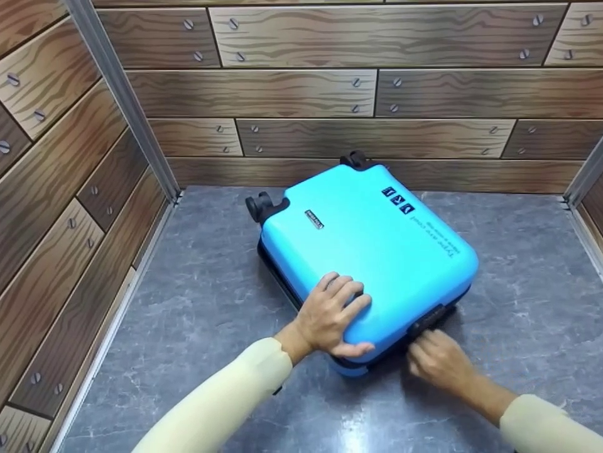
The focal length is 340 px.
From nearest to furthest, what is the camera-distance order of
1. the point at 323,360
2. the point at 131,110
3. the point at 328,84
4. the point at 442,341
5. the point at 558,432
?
the point at 558,432
the point at 442,341
the point at 323,360
the point at 328,84
the point at 131,110

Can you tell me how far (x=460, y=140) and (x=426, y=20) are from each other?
0.323 metres

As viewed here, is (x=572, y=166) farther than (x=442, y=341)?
Yes

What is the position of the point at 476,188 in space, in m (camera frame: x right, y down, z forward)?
(0.517, -0.113, 0.972)

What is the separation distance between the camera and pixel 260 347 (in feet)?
1.631

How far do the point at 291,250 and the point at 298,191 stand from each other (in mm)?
138

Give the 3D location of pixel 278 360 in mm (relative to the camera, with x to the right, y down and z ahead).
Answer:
(-31, 187, 484)

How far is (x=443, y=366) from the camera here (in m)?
0.545

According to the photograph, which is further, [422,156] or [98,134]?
[422,156]

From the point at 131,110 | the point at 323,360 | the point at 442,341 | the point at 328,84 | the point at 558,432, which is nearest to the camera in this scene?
the point at 558,432

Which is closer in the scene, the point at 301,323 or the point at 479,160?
the point at 301,323

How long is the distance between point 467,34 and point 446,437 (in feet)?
2.531

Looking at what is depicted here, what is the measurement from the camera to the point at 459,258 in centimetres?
58.5

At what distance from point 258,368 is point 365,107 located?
629 millimetres

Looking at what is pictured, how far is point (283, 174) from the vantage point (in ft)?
3.321

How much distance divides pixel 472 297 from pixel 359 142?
47.0cm

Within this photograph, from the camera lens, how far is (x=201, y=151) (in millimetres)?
969

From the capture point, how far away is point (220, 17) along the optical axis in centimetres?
70.1

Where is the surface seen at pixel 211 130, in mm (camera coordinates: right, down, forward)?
(-237, -252, 915)

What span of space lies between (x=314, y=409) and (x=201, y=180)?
0.713 meters

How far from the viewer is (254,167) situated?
100.1 cm

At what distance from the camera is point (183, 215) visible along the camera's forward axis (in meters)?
0.993

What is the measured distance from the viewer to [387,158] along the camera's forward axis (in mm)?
919
